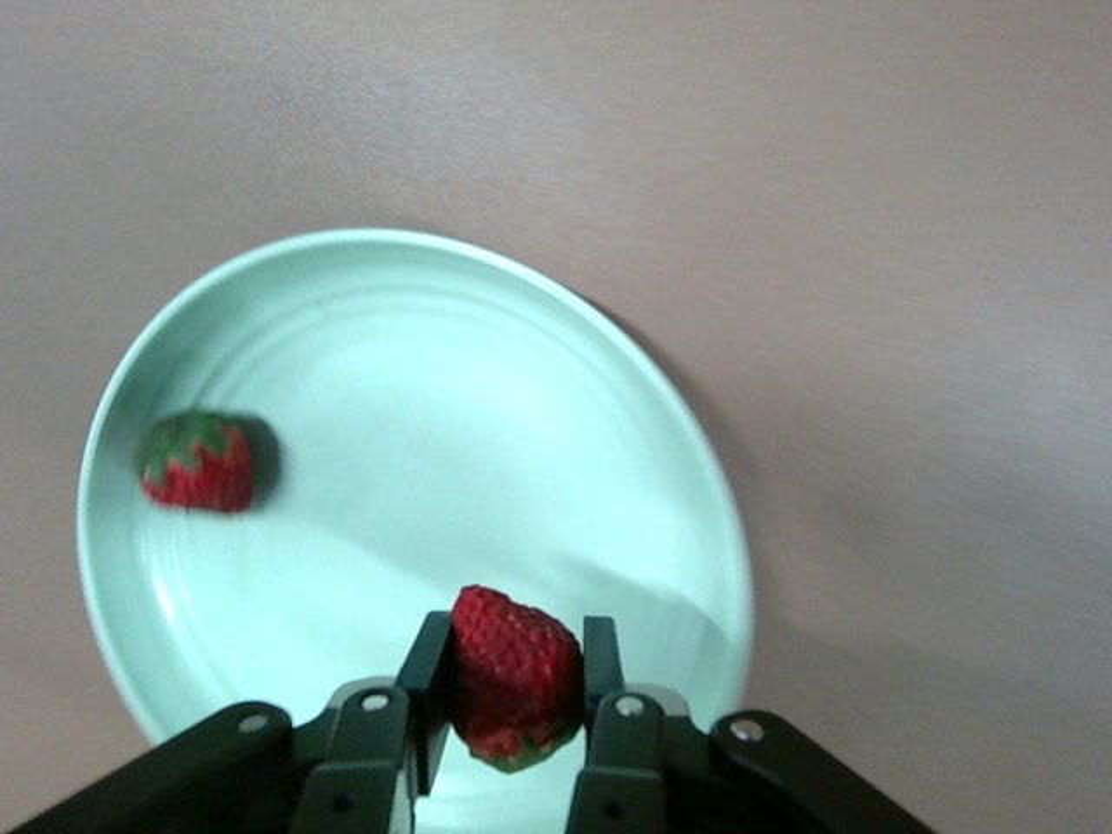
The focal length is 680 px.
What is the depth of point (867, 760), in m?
0.196
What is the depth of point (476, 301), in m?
0.178
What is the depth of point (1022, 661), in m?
0.183
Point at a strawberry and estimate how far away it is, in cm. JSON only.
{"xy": [515, 673], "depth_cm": 13.6}
